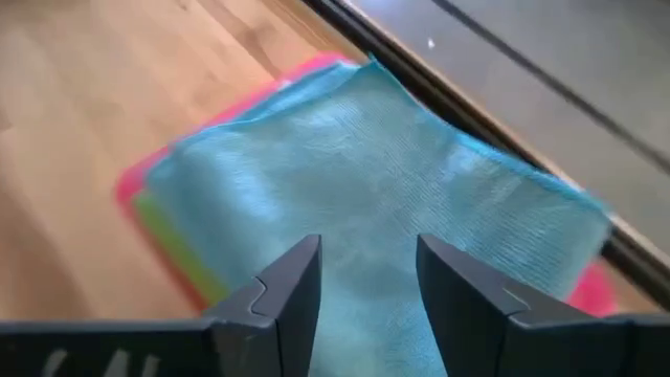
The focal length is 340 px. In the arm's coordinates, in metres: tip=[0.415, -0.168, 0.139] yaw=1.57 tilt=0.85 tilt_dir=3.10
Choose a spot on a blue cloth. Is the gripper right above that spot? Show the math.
Blue cloth: pixel (340, 163)
Spot straight below the gripper: (355, 287)
Offset right in the picture ≈ -0.008 m
Offset up in the picture ≈ 0.065 m
Picture right, in the arm's axes = (cos(yaw), sin(yaw)) = (cos(1.57), sin(1.57)) = (0.001, 1.000)
Picture up, in the arm's axes = (-sin(yaw), cos(yaw)) = (-1.000, 0.001)
Move = offset right × picture right + offset up × picture up = -0.008 × (0.001, 1.000) + 0.065 × (-1.000, 0.001) = (-0.065, -0.008) m
Goal = tip + move = (0.415, -0.168) + (-0.065, -0.008) = (0.350, -0.176) m
Length of the move = √((-0.065)² + (-0.008)²) = 0.065 m
Lined up (within 0.02 m)? 0.065 ≥ 0.02, so no
